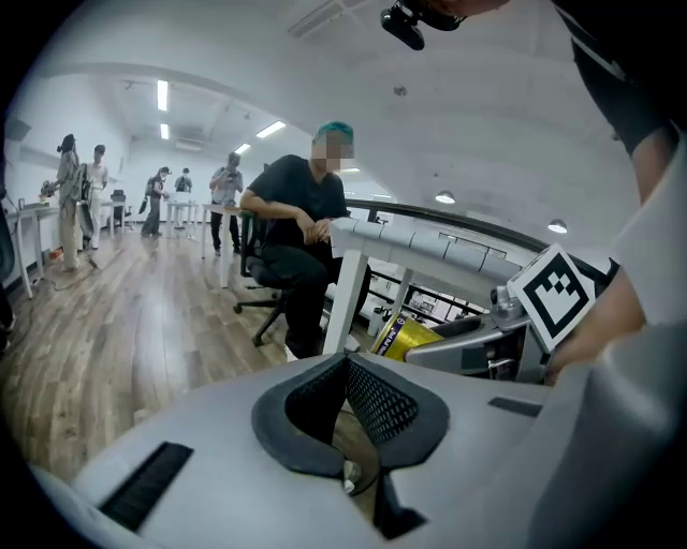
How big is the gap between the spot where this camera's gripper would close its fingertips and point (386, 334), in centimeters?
7.1

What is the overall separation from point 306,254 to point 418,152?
193.68 inches

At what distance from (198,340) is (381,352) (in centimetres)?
105.9

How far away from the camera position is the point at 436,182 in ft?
15.493

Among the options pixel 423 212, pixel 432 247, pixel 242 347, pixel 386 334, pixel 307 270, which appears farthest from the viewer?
pixel 423 212

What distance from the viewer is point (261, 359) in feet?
2.424

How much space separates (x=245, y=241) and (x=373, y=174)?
373.3 centimetres

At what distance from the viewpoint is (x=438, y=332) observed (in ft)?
0.677

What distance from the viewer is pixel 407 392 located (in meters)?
0.054

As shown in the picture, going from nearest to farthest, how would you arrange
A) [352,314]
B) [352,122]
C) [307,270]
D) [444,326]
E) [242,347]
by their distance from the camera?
[444,326] → [352,314] → [307,270] → [242,347] → [352,122]

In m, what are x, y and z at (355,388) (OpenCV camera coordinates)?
(0.007, 0.070, 0.086)

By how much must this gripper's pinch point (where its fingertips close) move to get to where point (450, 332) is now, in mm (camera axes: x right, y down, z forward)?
(141, 30, 86)

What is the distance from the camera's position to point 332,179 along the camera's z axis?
845 millimetres

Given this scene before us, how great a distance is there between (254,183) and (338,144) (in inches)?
16.89

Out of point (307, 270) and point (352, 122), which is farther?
point (352, 122)

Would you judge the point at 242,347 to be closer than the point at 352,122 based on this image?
Yes

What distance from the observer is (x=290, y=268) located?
64.4 centimetres

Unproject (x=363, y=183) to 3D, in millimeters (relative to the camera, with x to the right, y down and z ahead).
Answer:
(758, -3498, 5825)

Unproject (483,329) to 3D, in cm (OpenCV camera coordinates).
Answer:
(13.2, 5.3, 12.1)

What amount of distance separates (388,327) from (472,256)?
0.666ft

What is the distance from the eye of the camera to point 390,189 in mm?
4339

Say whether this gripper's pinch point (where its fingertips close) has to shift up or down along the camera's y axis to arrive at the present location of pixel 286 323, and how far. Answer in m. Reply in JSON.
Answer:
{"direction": "down", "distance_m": 0.302}

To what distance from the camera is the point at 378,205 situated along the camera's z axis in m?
1.253

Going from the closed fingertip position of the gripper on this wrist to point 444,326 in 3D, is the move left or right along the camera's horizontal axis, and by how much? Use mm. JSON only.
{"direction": "right", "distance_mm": 138}

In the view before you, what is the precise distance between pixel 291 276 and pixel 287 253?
0.132 metres

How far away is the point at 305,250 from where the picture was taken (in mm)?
810

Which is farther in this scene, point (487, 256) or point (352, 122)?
point (352, 122)
